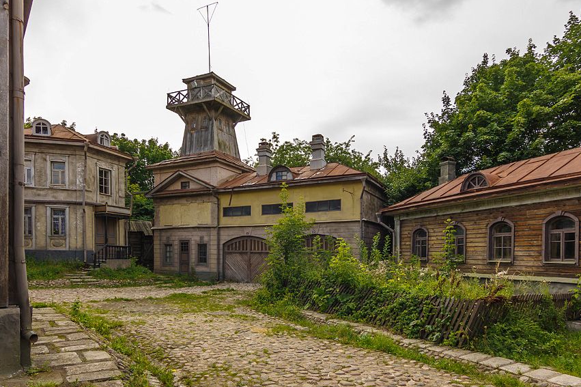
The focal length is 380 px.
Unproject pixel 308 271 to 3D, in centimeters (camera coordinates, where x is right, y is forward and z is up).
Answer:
(59, 1225, -251)

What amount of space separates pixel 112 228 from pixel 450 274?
21.2 m

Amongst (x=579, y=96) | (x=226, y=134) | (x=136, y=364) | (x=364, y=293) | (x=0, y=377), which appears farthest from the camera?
(x=226, y=134)

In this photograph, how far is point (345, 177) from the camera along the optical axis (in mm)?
19486

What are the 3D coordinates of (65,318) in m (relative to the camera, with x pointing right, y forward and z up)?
(-5.00, 8.40, -2.77)

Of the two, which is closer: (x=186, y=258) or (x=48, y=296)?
(x=48, y=296)

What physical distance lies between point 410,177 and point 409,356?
1708 cm

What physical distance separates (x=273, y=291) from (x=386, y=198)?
12.7 m

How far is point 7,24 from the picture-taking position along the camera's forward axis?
200 inches

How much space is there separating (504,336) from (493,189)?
6.89m

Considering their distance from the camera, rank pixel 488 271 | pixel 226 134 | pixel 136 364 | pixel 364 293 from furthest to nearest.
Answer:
pixel 226 134 > pixel 488 271 > pixel 364 293 > pixel 136 364

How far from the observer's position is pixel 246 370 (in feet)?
20.1

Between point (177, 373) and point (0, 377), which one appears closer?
point (0, 377)

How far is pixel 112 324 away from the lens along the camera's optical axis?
30.3 ft

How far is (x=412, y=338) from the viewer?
25.9 feet

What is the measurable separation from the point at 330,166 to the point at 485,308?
15.2 metres

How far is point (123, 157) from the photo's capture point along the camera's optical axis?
80.7 feet

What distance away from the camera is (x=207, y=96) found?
2662 cm

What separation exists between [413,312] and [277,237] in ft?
19.5

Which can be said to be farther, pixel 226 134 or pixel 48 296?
pixel 226 134

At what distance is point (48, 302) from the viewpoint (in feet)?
38.2

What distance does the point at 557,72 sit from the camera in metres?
20.5

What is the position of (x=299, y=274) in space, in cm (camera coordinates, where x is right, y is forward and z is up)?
(29, 1274, -268)
